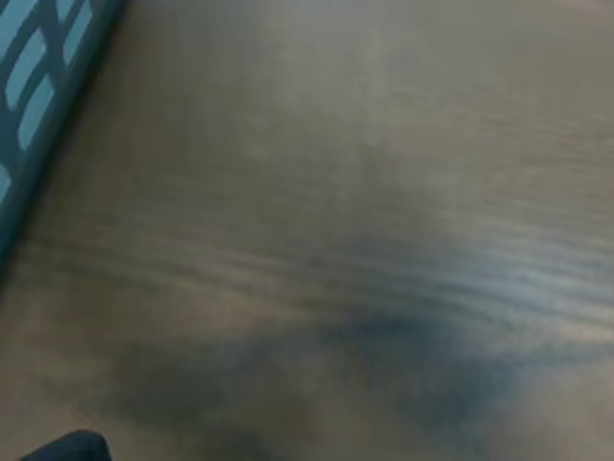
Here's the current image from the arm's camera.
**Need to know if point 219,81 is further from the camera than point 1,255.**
Yes

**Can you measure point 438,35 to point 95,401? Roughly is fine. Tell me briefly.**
Around 210 mm, point to point.

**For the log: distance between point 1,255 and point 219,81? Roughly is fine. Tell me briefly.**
Somewhere around 109 mm.

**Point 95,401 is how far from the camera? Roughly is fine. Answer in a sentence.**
That's 282 mm.

